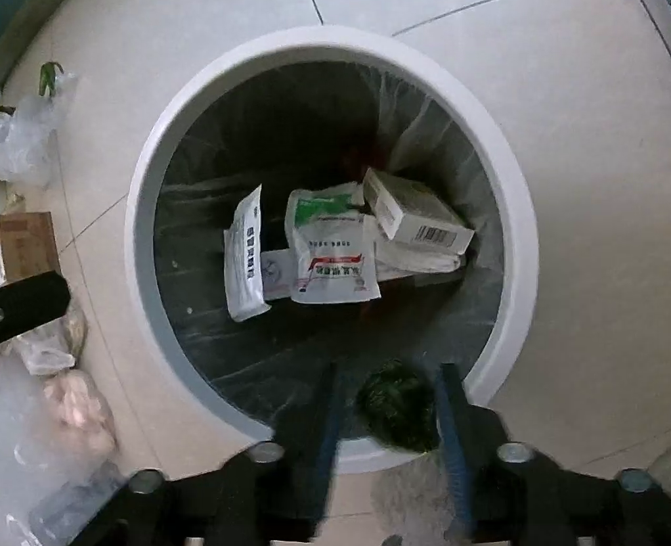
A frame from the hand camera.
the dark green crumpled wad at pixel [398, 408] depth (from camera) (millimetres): 118
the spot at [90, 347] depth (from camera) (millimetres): 668
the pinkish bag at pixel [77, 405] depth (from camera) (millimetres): 663
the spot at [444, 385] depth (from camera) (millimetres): 103
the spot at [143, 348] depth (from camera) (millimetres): 596
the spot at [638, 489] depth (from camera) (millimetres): 53
